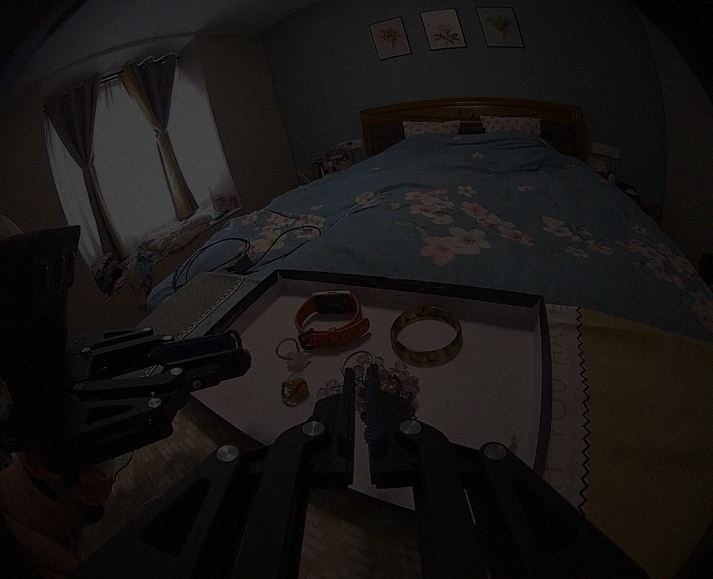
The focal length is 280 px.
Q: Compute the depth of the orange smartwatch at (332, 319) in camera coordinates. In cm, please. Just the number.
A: 28.0
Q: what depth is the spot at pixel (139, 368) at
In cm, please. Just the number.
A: 13.9
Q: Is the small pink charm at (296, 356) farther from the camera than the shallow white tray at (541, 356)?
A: yep
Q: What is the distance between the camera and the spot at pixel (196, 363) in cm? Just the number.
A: 13.5
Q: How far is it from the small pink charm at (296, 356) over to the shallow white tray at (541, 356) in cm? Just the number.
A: 20.2
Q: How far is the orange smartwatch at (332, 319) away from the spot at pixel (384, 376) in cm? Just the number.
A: 10.0
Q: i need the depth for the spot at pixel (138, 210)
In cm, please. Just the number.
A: 168.8
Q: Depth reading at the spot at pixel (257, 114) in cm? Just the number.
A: 206.6
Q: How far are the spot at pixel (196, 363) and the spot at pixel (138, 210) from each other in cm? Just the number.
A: 254.4
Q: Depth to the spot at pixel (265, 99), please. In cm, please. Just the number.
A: 207.4
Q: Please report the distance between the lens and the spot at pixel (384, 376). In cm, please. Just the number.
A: 20.0
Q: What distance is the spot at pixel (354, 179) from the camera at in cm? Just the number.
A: 117.7
